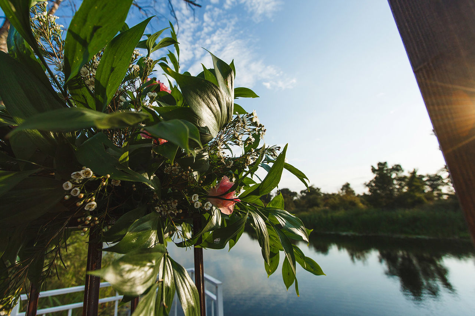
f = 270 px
Edge to edge, how wide is the metal rod at [32, 300]? (Unit: mm) Roughly is fine.
around 25 mm
Report the depth value at the metal rod at [32, 300]. (Unit: mm) Roughly is fine.
around 718 mm
